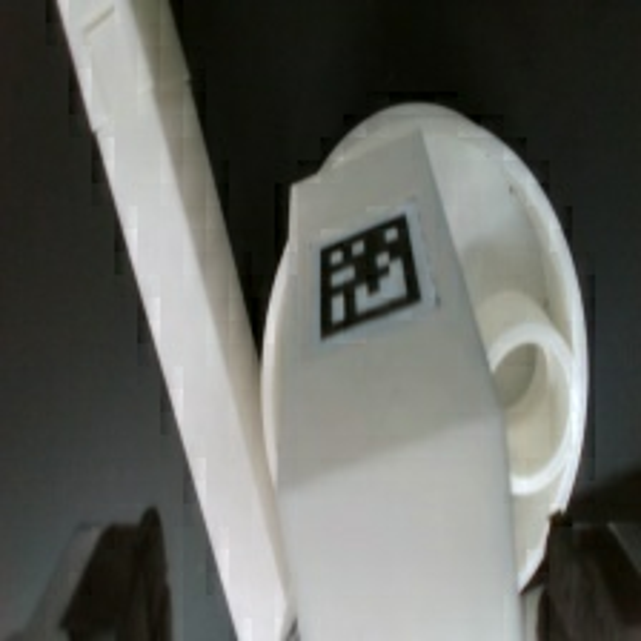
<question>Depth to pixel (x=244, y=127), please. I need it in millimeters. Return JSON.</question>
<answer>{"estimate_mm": 164}</answer>
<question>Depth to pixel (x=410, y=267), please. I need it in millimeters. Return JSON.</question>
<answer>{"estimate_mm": 87}</answer>
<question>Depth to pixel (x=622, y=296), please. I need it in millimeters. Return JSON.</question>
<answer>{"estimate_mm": 161}</answer>
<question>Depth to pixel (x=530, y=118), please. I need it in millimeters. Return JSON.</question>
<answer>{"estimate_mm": 154}</answer>
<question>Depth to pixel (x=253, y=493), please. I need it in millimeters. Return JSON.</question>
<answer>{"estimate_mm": 153}</answer>
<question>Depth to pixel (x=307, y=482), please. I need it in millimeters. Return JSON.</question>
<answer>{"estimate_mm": 67}</answer>
